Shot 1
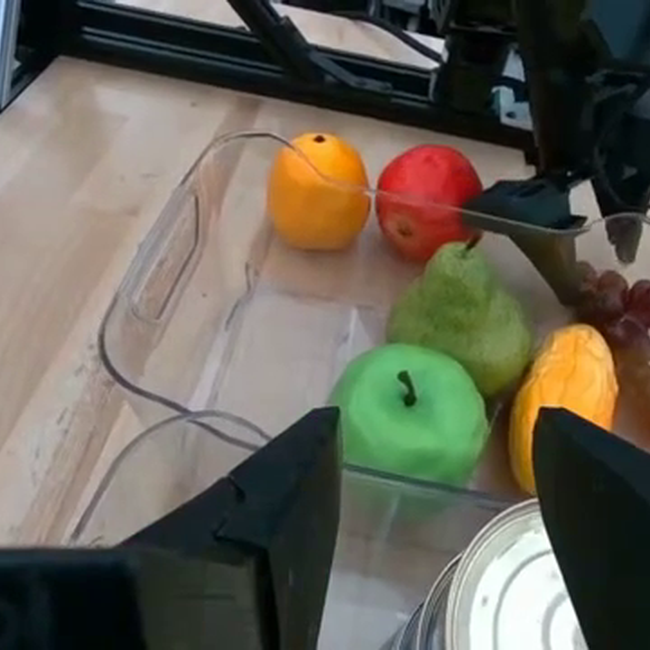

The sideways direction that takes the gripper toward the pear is right.
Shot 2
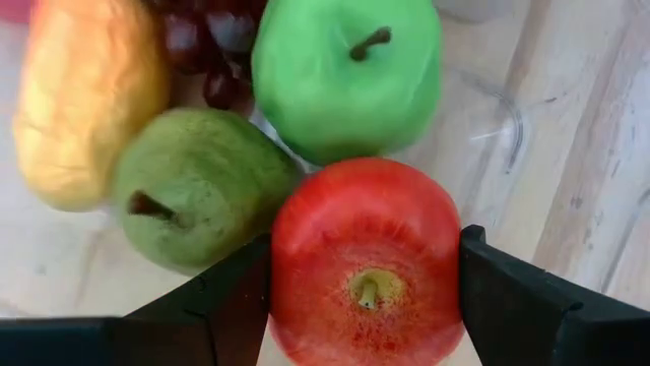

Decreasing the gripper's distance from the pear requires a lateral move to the left.
